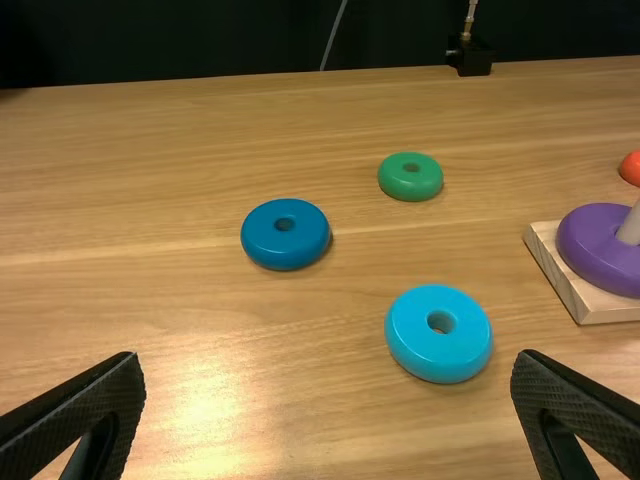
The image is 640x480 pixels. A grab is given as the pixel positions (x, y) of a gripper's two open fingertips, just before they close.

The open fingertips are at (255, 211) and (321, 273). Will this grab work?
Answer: Yes

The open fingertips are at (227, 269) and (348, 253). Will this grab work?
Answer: No

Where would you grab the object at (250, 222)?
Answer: [[228, 246], [343, 233]]

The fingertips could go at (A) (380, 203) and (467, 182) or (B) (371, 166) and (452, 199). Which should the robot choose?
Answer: B

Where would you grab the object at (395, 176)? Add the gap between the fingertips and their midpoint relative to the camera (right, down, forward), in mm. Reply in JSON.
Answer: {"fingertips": [[366, 176], [453, 187]], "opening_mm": 79, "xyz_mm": [78, -51, 356]}

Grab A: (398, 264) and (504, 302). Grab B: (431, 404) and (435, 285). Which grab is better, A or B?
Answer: B

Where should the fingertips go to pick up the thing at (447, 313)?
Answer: [[370, 315], [506, 366]]

